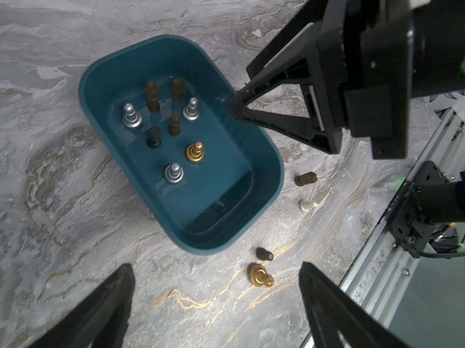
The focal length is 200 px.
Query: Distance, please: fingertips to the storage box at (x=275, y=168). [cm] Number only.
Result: 17.7
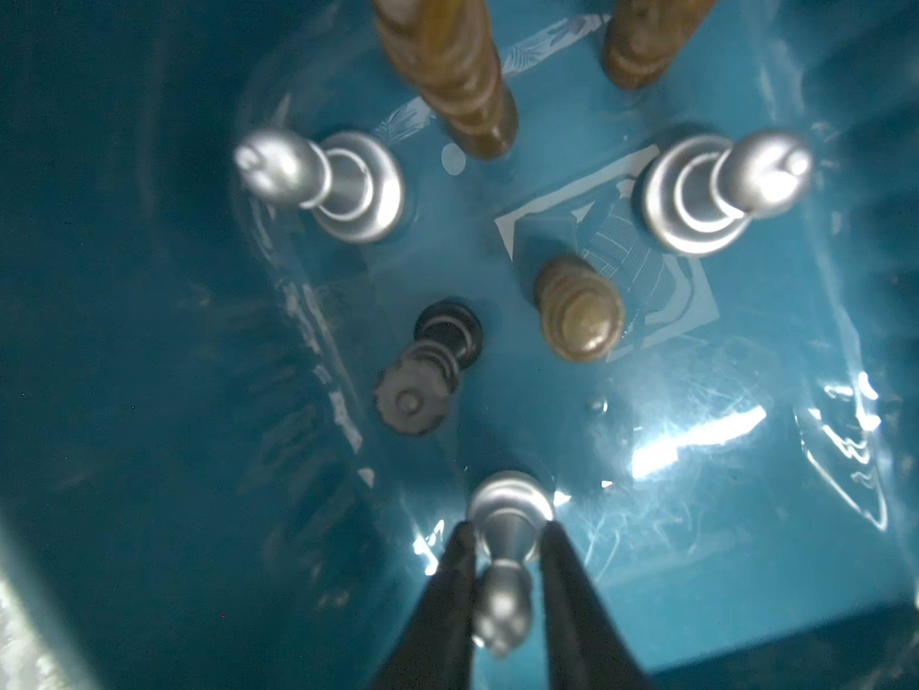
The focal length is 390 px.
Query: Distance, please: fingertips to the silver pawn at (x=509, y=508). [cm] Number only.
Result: 0.8
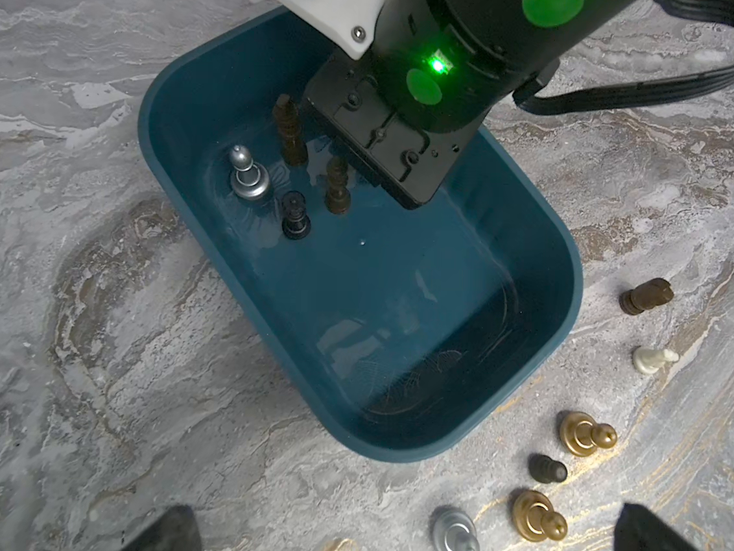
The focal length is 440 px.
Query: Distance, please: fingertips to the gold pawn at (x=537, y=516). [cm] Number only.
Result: 18.3
